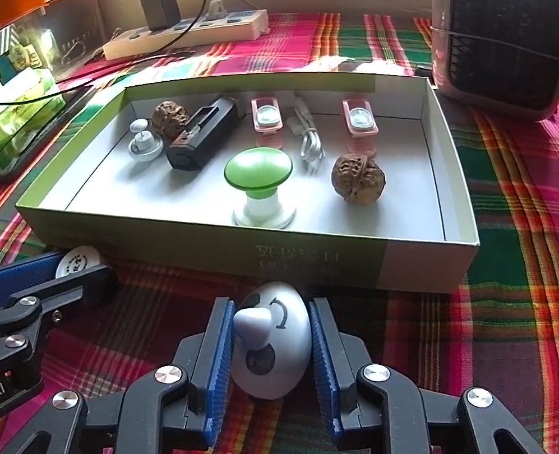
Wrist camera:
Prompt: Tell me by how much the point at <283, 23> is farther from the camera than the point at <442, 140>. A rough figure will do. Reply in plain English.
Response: Depth-wise, the point at <283, 23> exceeds the point at <442, 140> by 0.27 m.

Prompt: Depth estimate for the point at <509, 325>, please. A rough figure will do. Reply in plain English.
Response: The distance from the camera to the point at <509, 325> is 0.13 m.

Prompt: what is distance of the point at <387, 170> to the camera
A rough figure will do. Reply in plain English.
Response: By my estimate, the point at <387, 170> is 0.20 m from the camera.

